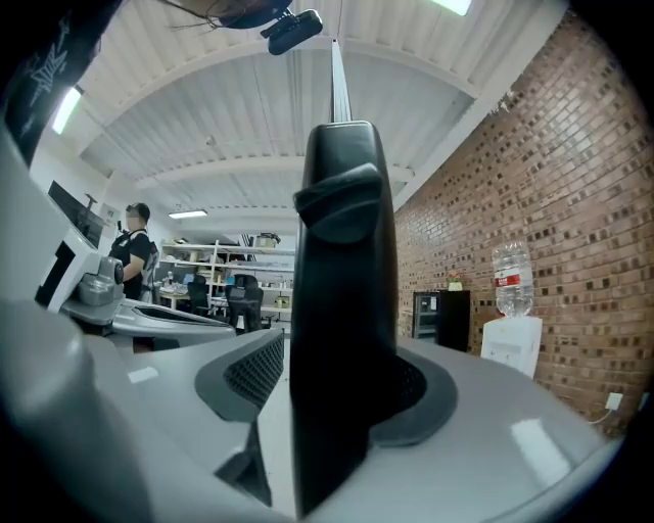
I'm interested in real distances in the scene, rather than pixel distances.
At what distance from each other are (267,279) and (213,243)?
1.864 m

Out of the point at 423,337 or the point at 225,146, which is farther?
the point at 225,146

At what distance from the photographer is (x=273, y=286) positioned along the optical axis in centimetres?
252.0

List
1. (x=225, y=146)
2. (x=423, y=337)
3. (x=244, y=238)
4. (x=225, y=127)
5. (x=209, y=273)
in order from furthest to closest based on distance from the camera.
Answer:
(x=244, y=238) → (x=209, y=273) → (x=225, y=146) → (x=225, y=127) → (x=423, y=337)

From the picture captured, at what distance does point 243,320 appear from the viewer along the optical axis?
1.372m

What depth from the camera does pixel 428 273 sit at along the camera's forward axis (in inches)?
58.99

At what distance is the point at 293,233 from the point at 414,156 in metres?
2.435

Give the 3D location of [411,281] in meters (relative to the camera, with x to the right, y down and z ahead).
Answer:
(1.081, 0.314, 1.814)

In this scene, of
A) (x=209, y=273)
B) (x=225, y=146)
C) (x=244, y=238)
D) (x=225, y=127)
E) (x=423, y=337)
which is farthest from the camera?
(x=244, y=238)

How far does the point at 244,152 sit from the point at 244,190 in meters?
0.821

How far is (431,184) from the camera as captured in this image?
1389 mm

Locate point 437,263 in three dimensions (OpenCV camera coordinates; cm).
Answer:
(112.7, 6.2, 136.6)

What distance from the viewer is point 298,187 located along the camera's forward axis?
227.6 centimetres

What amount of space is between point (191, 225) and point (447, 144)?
14.856 ft

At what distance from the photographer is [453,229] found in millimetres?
1159

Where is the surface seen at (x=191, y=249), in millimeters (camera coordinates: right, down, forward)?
(-2803, -148, 2605)

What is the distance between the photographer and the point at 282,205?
9.181 ft

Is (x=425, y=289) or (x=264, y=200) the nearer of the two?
(x=425, y=289)

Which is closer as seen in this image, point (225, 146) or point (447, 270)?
point (447, 270)

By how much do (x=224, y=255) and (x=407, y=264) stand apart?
3.427m

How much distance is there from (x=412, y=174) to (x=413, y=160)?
0.196 meters

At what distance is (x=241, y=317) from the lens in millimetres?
1376

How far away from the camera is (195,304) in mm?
1585
